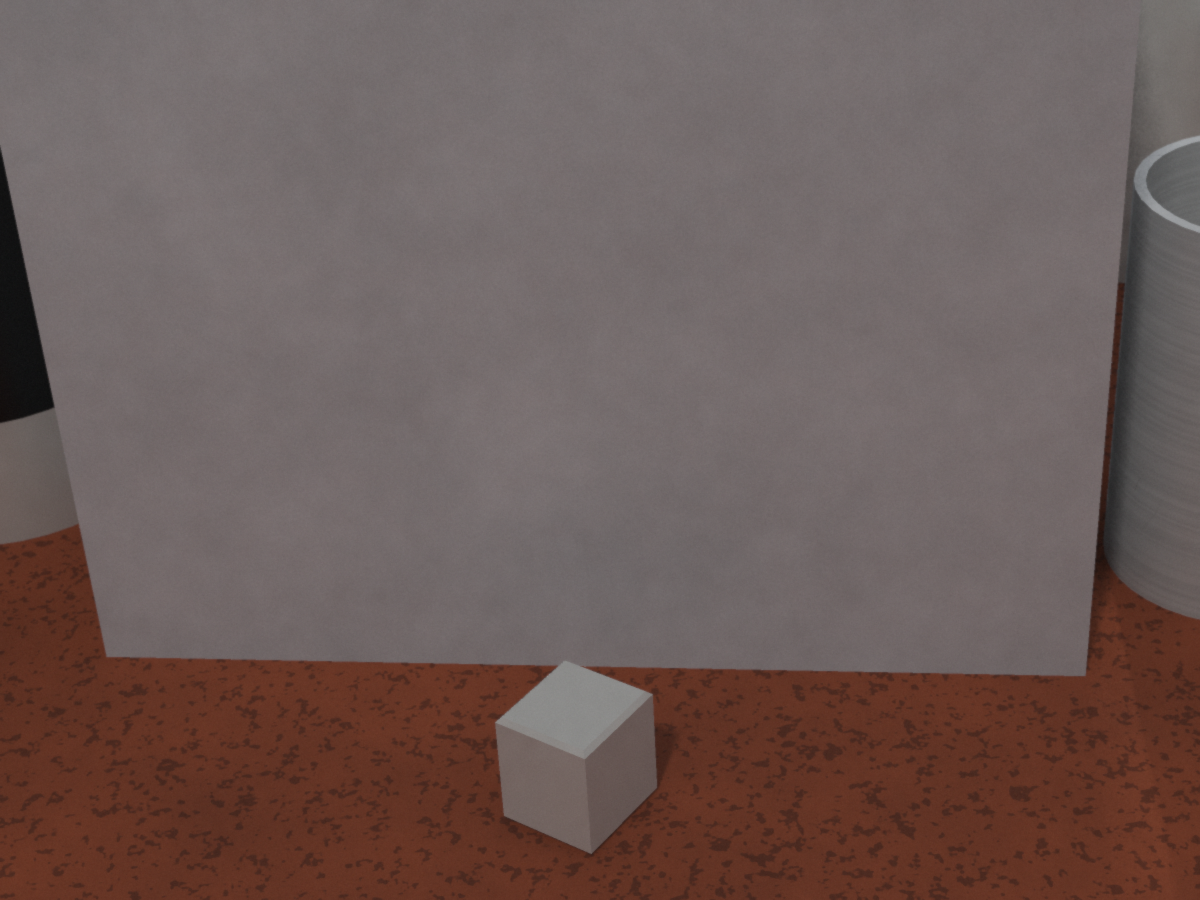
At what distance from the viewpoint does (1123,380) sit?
0.579 meters

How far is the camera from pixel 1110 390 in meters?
0.689

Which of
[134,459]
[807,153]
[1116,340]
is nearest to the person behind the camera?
[807,153]

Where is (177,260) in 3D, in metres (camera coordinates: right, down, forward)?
(-0.101, -0.046, 0.529)

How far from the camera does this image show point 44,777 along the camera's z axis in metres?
0.553

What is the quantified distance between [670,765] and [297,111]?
0.183m

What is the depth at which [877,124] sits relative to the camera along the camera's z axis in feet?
1.617

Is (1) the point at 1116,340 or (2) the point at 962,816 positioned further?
(1) the point at 1116,340

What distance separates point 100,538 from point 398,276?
4.56 inches

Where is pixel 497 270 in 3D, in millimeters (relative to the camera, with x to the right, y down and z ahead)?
(-24, -43, 522)

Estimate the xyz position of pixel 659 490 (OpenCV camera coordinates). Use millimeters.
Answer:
(15, 10, 550)

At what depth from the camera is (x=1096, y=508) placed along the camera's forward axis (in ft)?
1.772

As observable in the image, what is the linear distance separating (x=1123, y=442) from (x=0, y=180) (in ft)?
1.014

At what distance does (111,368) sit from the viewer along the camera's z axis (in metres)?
0.547

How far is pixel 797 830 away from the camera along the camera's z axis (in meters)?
0.522

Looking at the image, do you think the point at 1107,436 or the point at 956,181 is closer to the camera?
the point at 956,181

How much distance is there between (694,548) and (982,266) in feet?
0.346

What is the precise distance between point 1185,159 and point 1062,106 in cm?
10.6

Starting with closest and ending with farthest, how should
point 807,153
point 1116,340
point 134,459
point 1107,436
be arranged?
point 807,153 < point 134,459 < point 1107,436 < point 1116,340

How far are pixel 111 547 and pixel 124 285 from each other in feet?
0.258

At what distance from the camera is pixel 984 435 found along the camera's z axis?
1.746 ft

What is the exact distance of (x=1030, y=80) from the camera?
0.484 meters

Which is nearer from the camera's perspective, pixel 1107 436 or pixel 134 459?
pixel 134 459
